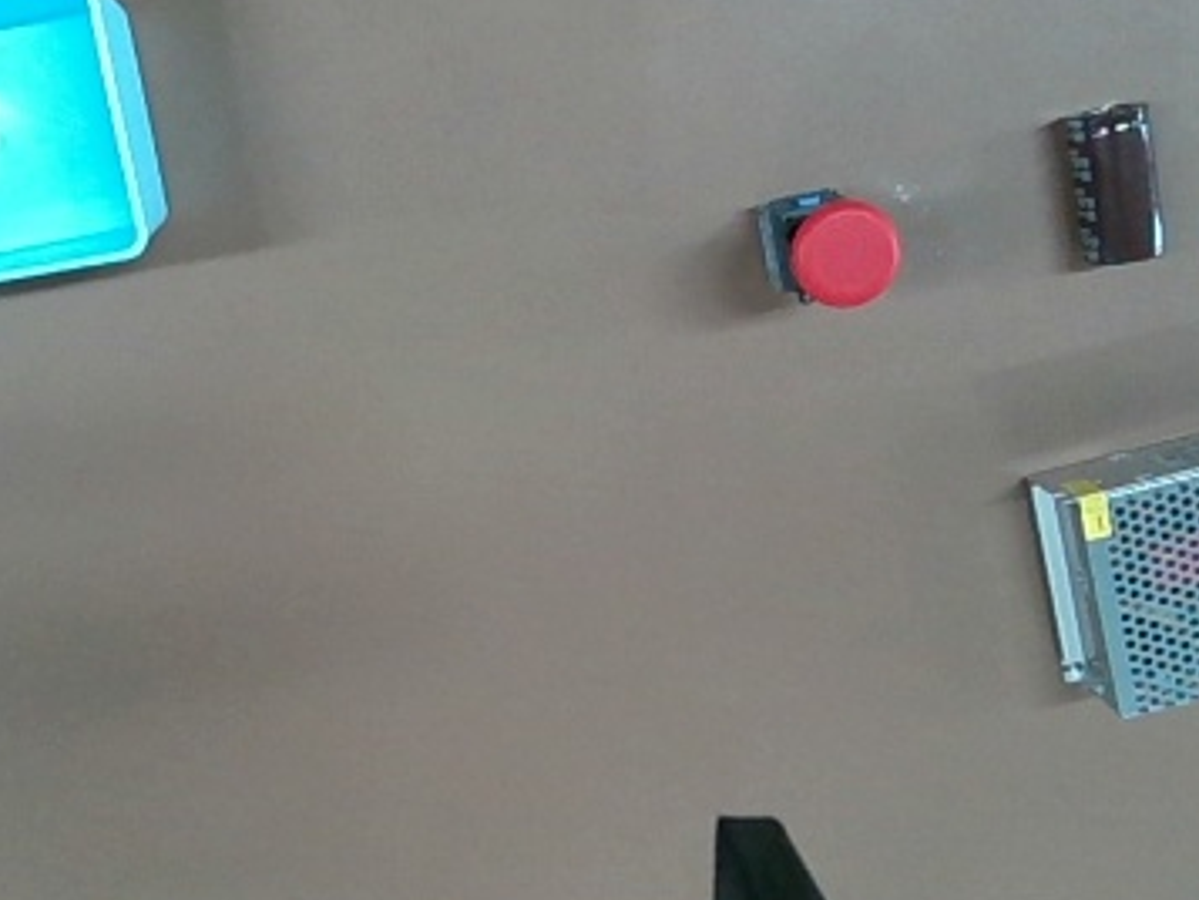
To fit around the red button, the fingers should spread 4.0 centimetres.
